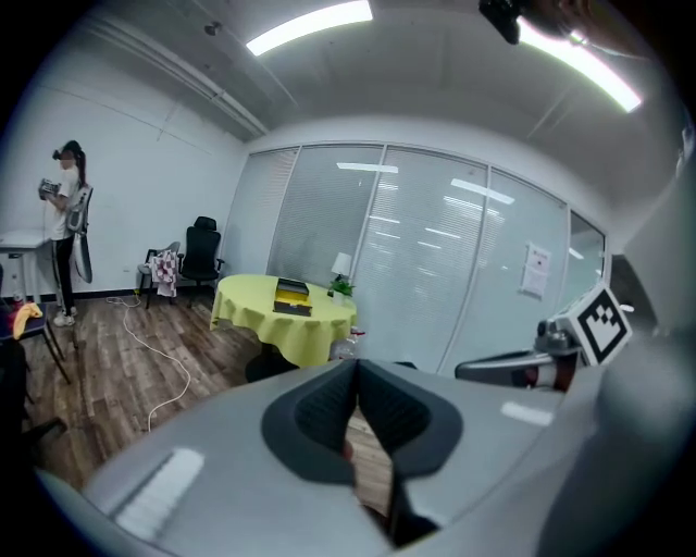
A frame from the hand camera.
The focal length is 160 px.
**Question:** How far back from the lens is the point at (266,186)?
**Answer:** 1.89m

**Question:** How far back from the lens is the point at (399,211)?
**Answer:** 1.44m

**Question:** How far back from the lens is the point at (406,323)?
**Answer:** 1.45m

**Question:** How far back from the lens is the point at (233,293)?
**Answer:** 0.79m

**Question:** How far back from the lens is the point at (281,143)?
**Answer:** 1.82m

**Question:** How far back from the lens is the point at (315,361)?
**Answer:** 0.79m

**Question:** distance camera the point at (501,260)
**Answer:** 1.18m

